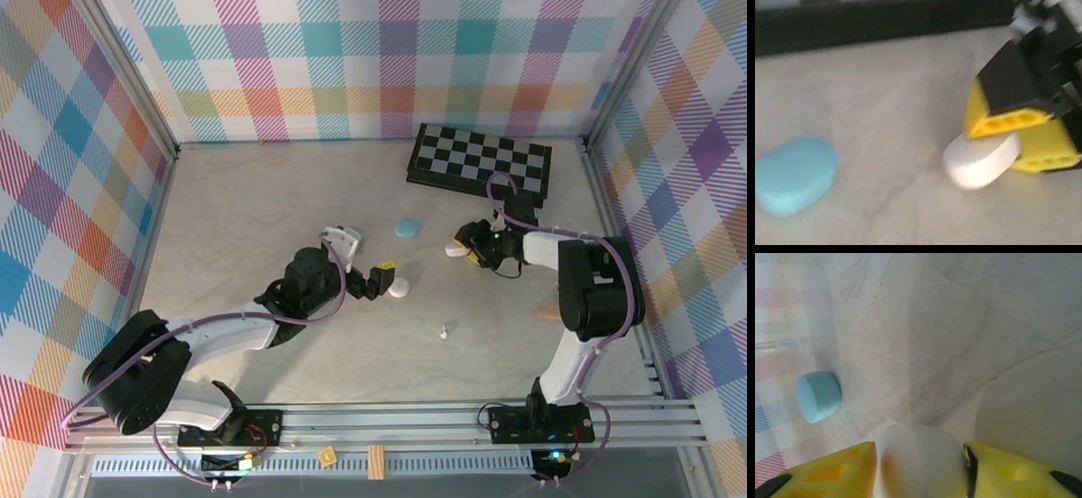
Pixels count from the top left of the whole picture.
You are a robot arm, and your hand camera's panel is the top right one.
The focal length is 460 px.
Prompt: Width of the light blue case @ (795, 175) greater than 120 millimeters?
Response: no

